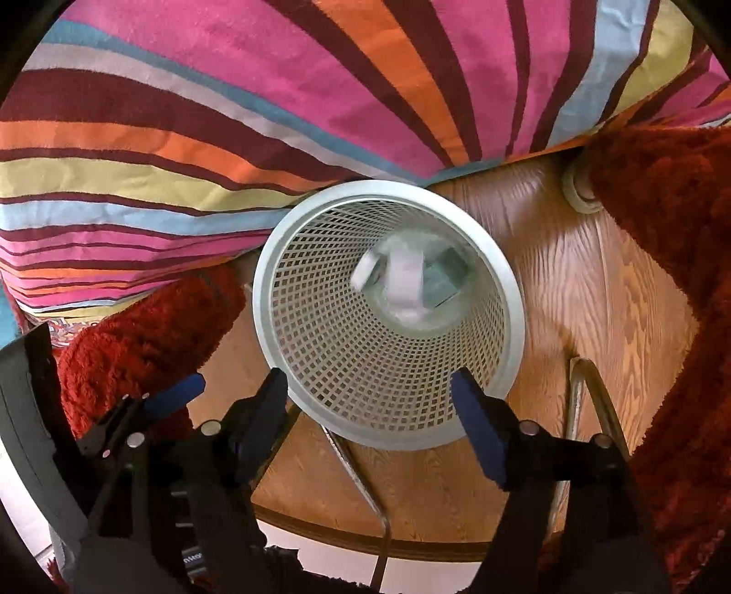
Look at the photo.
**Question:** Find the greenish packet and give the pixel. If it isn't there, say can't see it.
**Answer:** <441, 283>

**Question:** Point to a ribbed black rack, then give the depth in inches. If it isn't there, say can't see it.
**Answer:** can't see it

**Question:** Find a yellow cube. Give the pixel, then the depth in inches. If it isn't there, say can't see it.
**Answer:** can't see it

